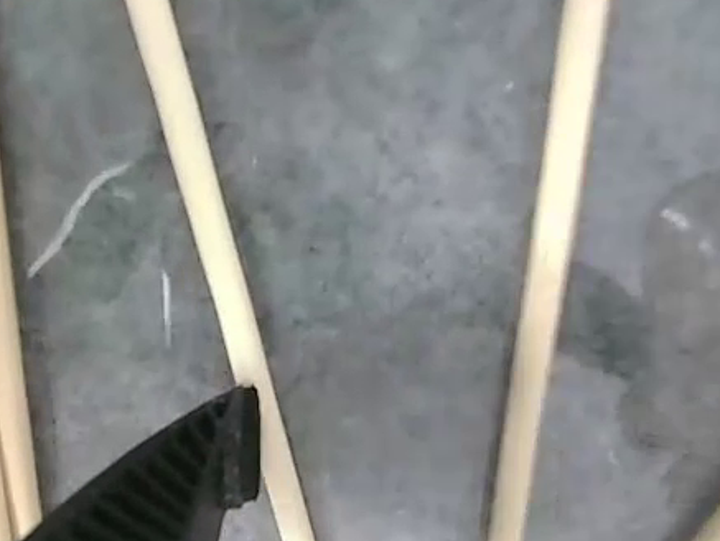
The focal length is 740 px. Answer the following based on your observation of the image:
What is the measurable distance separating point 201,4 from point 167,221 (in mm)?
33

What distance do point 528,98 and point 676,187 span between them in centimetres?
2.8

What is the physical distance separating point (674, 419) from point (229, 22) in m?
0.100

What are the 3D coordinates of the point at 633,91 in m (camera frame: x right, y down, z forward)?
(0.041, -0.027, 0.114)

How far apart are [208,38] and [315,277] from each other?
40 millimetres

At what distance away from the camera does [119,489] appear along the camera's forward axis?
0.312ft

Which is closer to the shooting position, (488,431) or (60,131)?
(60,131)

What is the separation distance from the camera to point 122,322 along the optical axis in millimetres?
121

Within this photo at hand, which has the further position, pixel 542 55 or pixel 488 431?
pixel 488 431

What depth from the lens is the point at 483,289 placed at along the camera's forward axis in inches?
4.86

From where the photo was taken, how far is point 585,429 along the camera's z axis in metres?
0.134

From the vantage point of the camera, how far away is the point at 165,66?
107mm

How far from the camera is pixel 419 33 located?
10.9 cm

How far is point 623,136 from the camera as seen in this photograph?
0.382 ft

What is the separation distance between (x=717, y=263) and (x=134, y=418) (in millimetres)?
101

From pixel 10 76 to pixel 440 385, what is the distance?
84mm

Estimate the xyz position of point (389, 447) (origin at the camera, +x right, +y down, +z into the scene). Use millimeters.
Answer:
(5, 32, 133)

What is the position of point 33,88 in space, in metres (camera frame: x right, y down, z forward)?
(-0.048, -0.027, 0.108)

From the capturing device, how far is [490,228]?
0.120 m

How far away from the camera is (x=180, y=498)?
9.8cm

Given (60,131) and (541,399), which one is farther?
(541,399)
